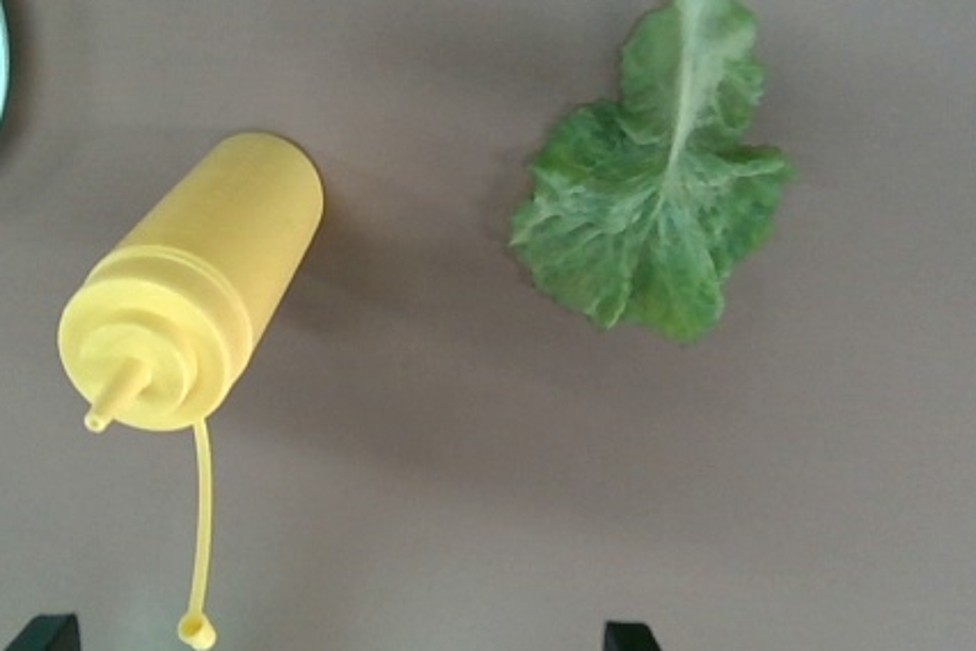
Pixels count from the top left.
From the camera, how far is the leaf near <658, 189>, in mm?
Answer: 399 millimeters
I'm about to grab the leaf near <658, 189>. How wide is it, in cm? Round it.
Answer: 10 centimeters
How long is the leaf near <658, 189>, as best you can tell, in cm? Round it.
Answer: 15 centimeters
